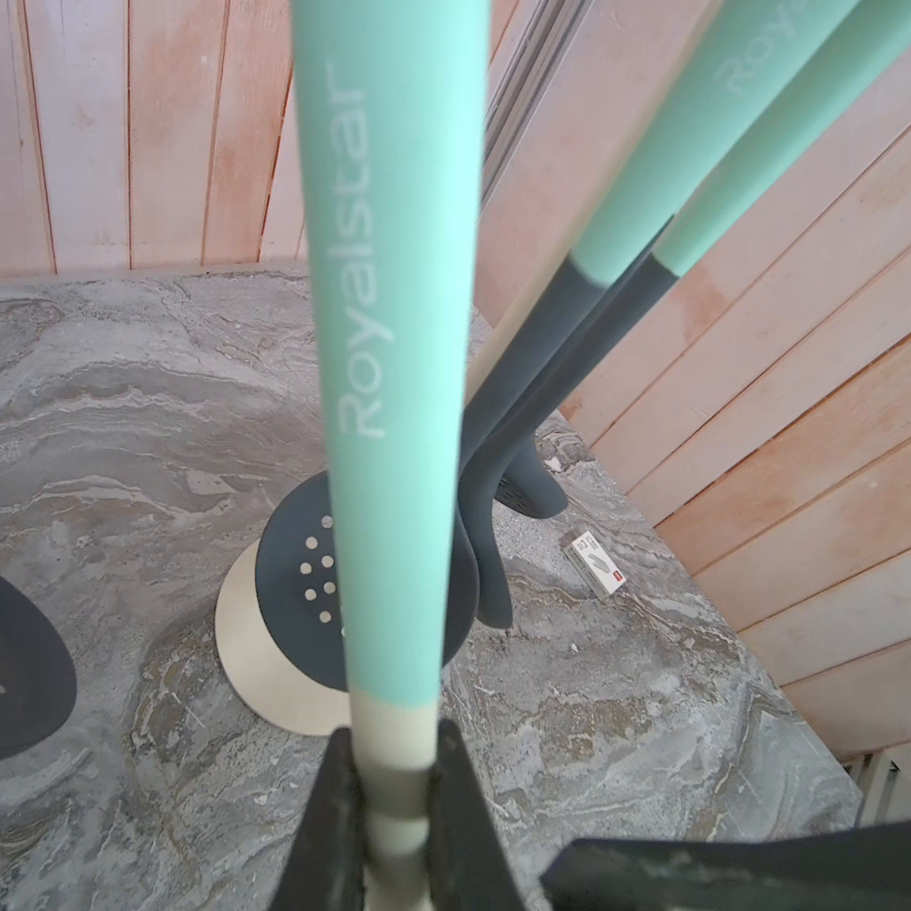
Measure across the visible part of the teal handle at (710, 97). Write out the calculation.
Actual size ≈ 1.7 cm
Edge pixels: (681, 72), (746, 128)
Size in pixels = √((746 − 681)² + (128 − 72)²) = 86 px
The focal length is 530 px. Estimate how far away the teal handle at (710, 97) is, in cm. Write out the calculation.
Distance from the camera = focal length × actual size ÷ size in pixels = 530 × 1.7 ÷ 86 = 10.5 cm
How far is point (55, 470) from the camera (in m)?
0.358
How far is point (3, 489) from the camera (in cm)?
33.8
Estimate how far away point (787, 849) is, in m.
0.061
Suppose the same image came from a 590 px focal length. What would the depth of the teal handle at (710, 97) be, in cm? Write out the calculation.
Distance from the camera = focal length × actual size ÷ size in pixels = 590 × 1.7 ÷ 86 = 11.7 cm
